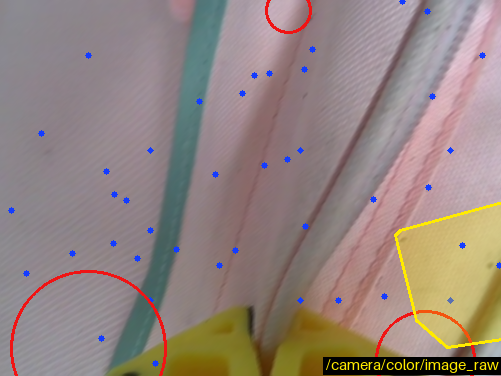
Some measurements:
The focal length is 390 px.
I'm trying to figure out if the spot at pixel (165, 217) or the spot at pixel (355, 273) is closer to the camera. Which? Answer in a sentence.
It looks like the spot at pixel (355, 273) is nearer.
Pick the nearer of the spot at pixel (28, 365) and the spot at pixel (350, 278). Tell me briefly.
the spot at pixel (350, 278)
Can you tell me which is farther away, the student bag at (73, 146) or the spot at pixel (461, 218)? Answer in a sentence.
The farther one is the student bag at (73, 146).
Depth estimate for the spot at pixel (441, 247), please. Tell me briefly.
3.7 inches, roughly.
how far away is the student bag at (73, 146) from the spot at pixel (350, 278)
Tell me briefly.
Just about 3.5 inches.
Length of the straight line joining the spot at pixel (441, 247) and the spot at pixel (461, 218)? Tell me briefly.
~0.3 inches
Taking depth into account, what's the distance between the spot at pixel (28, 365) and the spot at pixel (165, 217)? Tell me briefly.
Approximately 2.7 inches.
